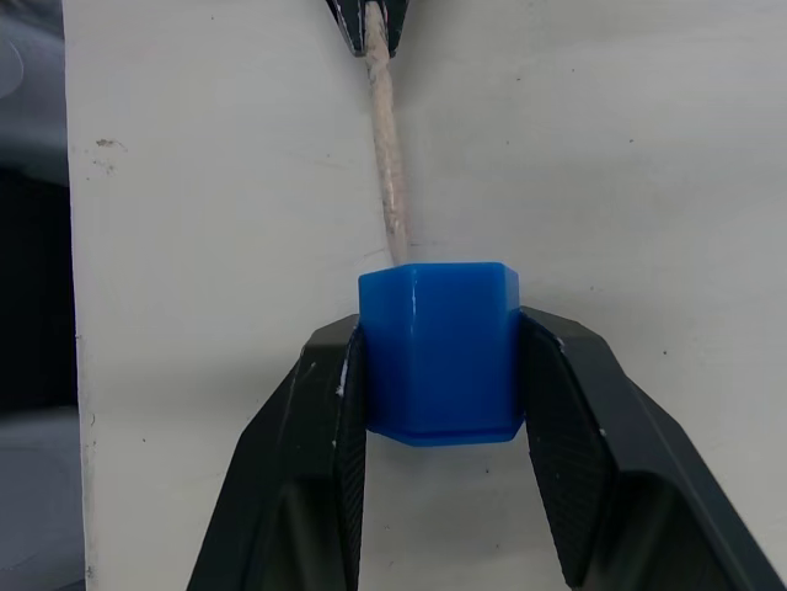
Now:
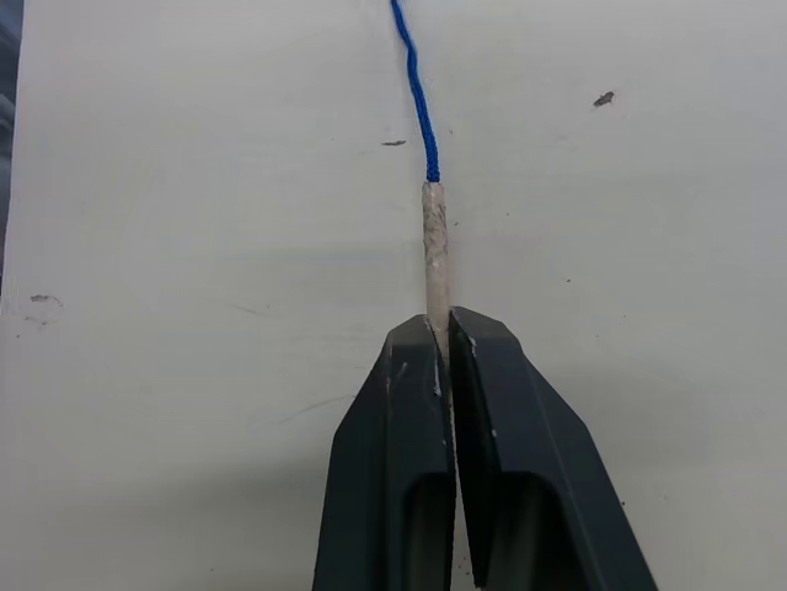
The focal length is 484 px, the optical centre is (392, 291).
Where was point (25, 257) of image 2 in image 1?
[85, 103]
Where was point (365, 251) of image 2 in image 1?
[425, 103]
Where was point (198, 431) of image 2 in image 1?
[263, 271]
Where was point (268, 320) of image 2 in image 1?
[327, 170]
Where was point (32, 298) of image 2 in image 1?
[98, 143]
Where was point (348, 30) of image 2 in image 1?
out of view
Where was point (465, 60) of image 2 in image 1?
out of view
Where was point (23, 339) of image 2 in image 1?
[92, 182]
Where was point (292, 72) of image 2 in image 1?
out of view
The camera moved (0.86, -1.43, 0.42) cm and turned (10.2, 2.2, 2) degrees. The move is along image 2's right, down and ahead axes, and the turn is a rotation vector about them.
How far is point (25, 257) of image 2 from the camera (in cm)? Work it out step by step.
Same point in image 1: (85, 103)
Lens distortion: small
Without the rotation = (85, 103) rotated by (-10.2, -2.2, -2) degrees = (70, 204)
Disparity in y = 204 − 257 = -53 px
Pixels from centre = 204 − 291 = -87 px
Depth = (focal length × move down − pixels from centre × move ahead) / disparity = (484 × (-1.43) − (-87) × 0.42) / (-53) = (-692.12 − (-36.54)) / (-53) = -655.58 / (-53) = 12.4 cm
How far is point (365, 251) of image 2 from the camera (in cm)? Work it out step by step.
Same point in image 1: (425, 103)
Lens distortion: small
Without the rotation = (425, 103) rotated by (-10.2, -2.2, -2) degrees = (400, 196)
Disparity in y = 196 − 251 = -55 px
Pixels from centre = 196 − 291 = -95 px
Depth = (focal length × move down − pixels from centre × move ahead) / disparity = (484 × (-1.43) − (-95) × 0.42) / (-55) = (-692.12 − (-39.9)) / (-55) = -652.22 / (-55) = 11.9 cm
